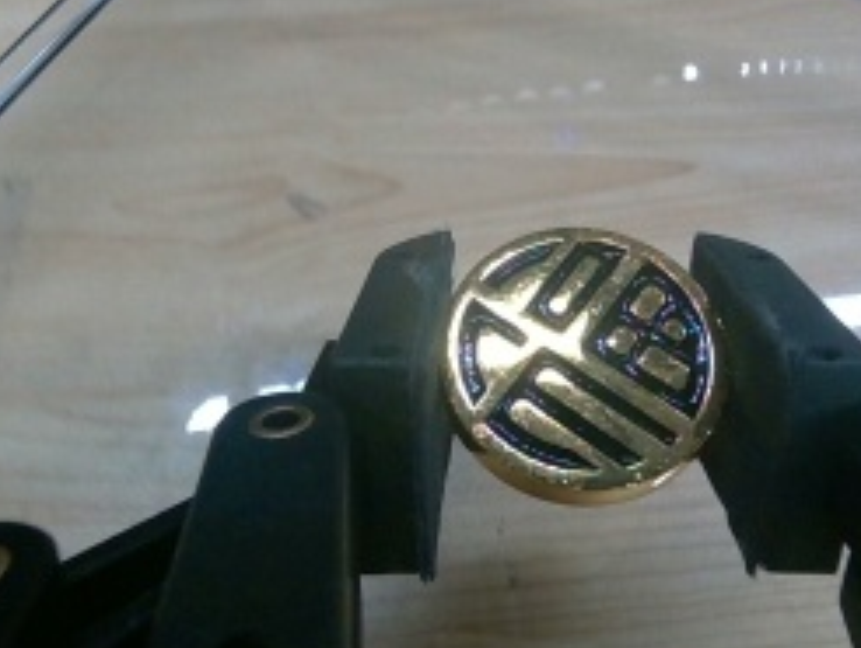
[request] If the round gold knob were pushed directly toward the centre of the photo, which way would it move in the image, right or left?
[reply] Left.
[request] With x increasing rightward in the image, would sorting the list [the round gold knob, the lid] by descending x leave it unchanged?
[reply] Yes.
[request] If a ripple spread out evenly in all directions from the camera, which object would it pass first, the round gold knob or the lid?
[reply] The round gold knob.
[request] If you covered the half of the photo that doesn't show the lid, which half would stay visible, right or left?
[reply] Left.
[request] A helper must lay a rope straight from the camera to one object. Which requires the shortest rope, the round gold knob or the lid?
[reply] The round gold knob.
